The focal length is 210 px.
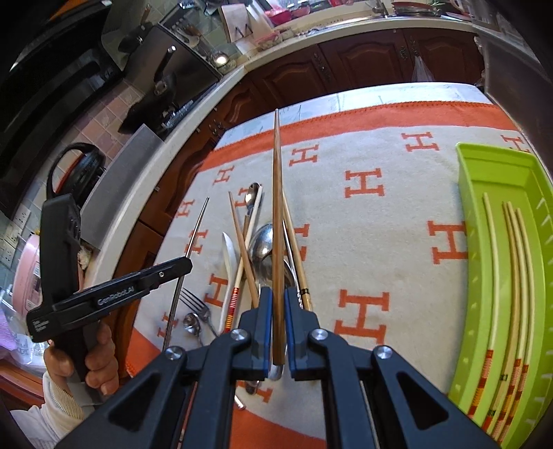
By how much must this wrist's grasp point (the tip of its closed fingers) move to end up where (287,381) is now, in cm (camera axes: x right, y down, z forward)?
(0.8, 9.2, 2.9)

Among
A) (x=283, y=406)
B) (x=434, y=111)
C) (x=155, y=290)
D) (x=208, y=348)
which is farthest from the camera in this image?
(x=155, y=290)

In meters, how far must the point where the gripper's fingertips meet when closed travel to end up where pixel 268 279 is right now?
0.084

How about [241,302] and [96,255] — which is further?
[96,255]

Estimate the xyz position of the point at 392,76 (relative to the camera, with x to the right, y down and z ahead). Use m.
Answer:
(0.475, -0.667, 0.584)

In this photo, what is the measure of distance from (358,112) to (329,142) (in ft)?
0.302

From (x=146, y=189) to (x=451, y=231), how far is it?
1.803ft

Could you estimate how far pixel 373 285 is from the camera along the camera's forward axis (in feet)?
0.550

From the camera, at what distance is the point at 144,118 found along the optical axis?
57.7cm

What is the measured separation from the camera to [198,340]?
22.8 centimetres

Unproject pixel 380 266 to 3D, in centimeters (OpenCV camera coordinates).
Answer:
(9.2, 2.5, 17.2)

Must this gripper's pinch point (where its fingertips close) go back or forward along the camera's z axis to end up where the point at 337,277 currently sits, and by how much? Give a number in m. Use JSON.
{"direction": "forward", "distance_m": 0.059}

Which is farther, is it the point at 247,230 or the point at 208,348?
the point at 247,230

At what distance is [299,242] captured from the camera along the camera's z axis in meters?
0.228

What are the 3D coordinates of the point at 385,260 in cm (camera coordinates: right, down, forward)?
(9.8, 2.0, 17.2)

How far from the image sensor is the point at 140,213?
16.44 inches

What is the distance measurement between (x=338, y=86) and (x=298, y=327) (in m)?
0.974

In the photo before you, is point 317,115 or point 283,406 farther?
point 317,115

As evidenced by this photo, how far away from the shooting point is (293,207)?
258 millimetres

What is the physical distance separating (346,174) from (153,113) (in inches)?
29.59

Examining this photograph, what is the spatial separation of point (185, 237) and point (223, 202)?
0.312 ft

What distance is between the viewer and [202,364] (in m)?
0.062

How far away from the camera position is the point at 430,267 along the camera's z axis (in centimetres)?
14.6

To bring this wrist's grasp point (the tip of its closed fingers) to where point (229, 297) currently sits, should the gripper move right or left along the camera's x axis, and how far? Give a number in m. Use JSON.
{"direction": "left", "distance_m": 0.057}

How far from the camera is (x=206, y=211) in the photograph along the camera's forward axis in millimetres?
356

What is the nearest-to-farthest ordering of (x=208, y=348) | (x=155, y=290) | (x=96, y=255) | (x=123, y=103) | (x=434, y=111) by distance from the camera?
(x=208, y=348)
(x=434, y=111)
(x=155, y=290)
(x=96, y=255)
(x=123, y=103)

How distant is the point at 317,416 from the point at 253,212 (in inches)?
9.61
